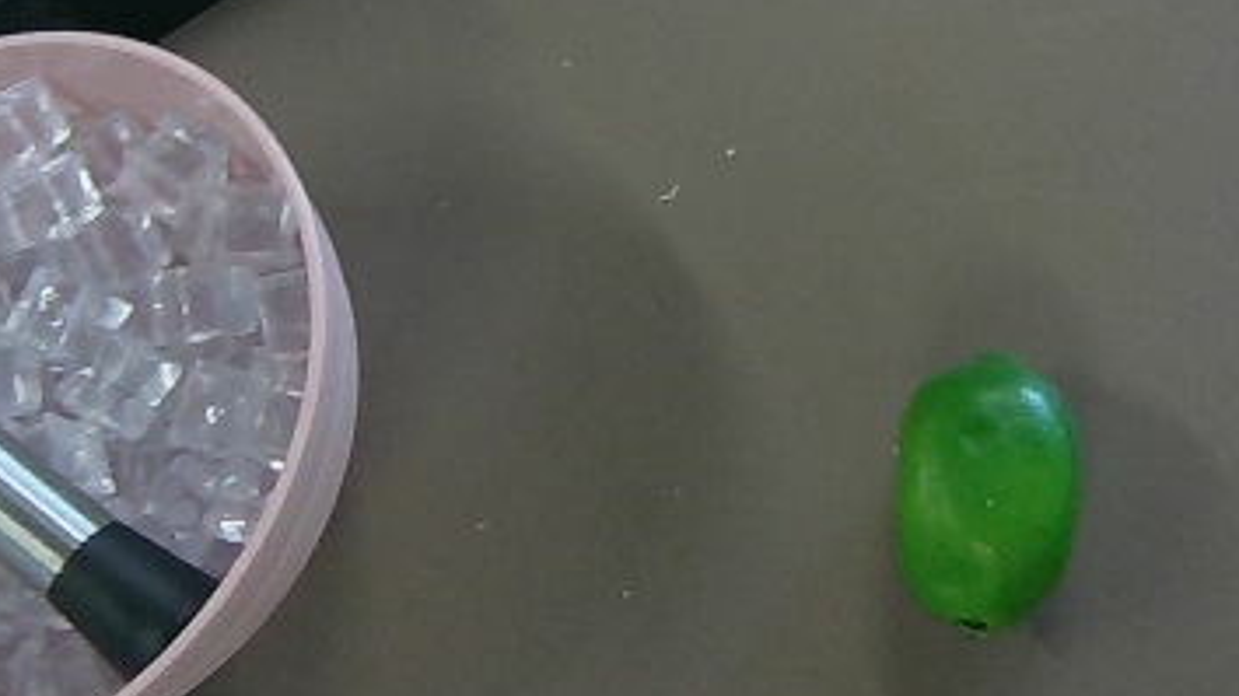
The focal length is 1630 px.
How wide does the green lemon at pixel (992, 452) measure? A rough figure will do. Reply in plain English. Answer: The green lemon at pixel (992, 452) is roughly 5 cm across.
What would a ruler say the green lemon at pixel (992, 452) is, lengthwise? A rough figure will do. Reply in plain English. Answer: The longest visible dimension of the green lemon at pixel (992, 452) is 7 cm.
So how far away from us is the green lemon at pixel (992, 452) in this picture? A rough figure will do. Reply in plain English. Answer: The depth at the green lemon at pixel (992, 452) is 42 cm.
